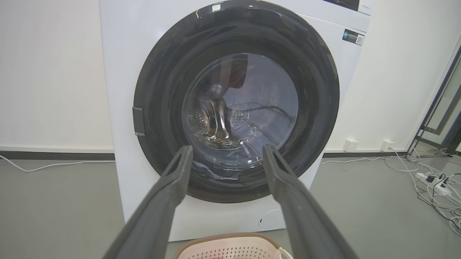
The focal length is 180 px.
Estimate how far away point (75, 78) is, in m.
0.842
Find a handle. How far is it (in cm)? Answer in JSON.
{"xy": [317, 240], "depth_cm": 5.1}
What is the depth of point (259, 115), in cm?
47.2
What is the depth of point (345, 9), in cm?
39.7
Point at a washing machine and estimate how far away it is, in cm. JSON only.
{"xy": [229, 70], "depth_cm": 39.8}
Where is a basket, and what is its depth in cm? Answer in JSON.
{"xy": [240, 245], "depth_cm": 47.0}
